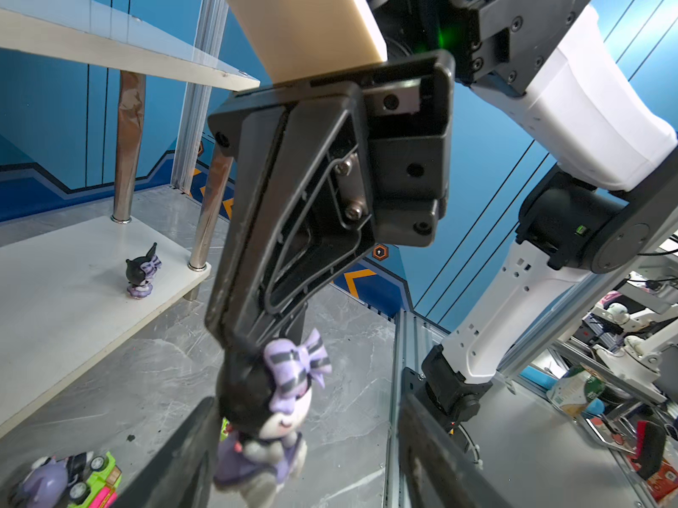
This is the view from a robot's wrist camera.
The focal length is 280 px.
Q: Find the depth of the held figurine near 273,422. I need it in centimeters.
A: 8.8
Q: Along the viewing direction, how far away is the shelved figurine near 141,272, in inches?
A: 13.2
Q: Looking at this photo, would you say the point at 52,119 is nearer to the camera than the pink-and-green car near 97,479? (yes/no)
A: no
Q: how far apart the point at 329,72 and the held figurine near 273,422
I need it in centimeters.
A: 12.0
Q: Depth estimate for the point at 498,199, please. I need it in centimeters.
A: 67.6
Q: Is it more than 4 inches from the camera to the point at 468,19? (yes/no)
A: yes
